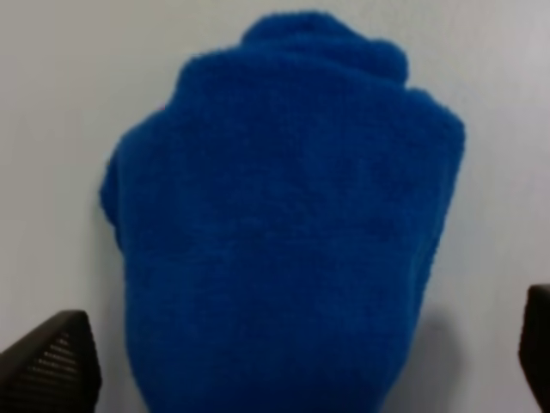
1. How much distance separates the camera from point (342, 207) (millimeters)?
106 mm
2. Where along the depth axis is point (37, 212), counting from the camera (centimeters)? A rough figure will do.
15 cm
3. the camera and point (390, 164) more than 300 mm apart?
no
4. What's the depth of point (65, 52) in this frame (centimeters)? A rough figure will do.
15 cm
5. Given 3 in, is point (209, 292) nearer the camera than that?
no
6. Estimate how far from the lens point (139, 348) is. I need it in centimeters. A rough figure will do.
11 cm
